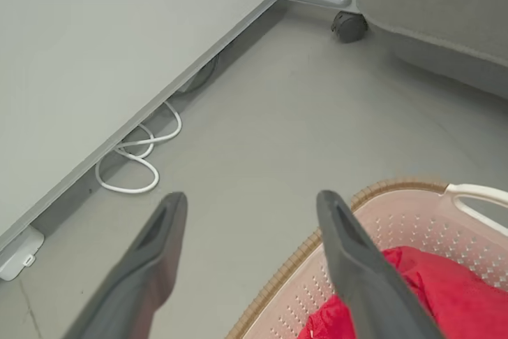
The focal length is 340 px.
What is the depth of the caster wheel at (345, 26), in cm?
63.3
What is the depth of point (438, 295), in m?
0.30
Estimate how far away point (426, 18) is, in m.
0.42
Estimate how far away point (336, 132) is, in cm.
55.3
